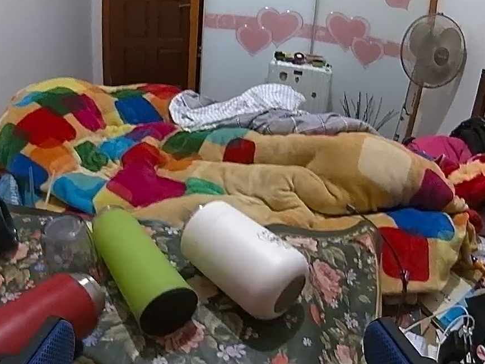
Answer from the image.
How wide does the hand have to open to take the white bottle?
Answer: 0.081m
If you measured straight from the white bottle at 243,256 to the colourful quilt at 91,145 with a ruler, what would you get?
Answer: 0.728m
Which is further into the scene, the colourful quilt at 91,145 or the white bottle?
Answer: the colourful quilt
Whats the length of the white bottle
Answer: 0.146m
